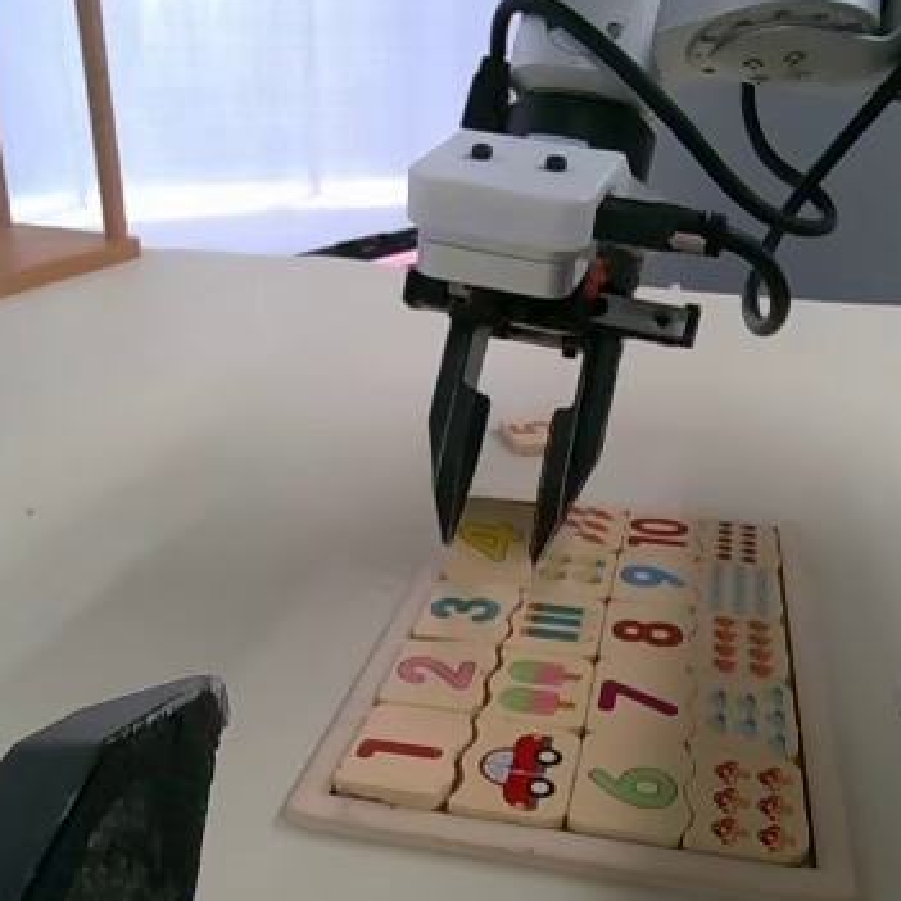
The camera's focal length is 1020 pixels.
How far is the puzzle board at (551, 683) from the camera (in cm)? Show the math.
Physical size: about 12.9 cm
Endpoints: (369, 659), (827, 721)
Size in the image = sqrt((827 - 369)^2 + (721 - 659)^2) = 462 px
Distance = focal length * physical size / size in the image = 1020 * 12.9 / 462 = 28.5 cm
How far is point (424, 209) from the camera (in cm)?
25.7
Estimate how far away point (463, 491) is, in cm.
35.8
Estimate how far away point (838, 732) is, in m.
0.274
